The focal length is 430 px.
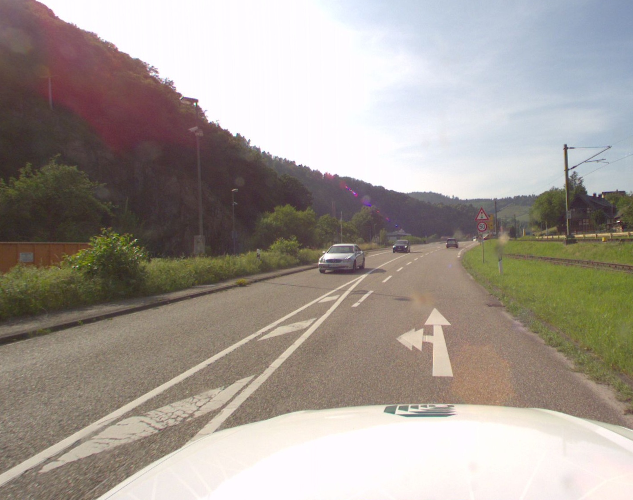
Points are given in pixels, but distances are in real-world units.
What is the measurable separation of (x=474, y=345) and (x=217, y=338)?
385 centimetres

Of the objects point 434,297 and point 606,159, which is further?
point 606,159

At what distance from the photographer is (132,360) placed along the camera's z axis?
6020mm

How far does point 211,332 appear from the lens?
7384 mm

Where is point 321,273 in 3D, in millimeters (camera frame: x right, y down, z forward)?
(406, 1018, 19538)

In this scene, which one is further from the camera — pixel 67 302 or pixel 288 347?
pixel 67 302

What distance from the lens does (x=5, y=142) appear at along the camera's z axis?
9389 cm

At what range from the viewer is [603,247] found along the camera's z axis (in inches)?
866

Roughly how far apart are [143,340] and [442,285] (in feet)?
29.3

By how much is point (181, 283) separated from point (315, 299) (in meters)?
5.74

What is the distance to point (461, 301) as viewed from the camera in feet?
31.8

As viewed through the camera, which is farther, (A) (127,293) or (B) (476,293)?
(A) (127,293)

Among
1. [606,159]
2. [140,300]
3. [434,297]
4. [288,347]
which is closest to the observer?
[288,347]

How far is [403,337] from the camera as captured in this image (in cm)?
641

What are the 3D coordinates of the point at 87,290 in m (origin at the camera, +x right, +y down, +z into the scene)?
(-5.27, 0.94, 11.92)

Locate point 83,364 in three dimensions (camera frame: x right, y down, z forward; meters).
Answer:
(-2.65, 1.33, 5.93)

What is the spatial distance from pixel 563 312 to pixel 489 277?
25.0 ft

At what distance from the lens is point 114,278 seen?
12780 millimetres

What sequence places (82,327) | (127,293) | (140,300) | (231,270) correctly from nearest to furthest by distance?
1. (82,327)
2. (140,300)
3. (127,293)
4. (231,270)

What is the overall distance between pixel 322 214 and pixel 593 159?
53297 mm

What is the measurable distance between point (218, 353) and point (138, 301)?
223 inches

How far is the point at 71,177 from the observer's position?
36.7 m

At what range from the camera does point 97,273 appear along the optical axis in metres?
12.9
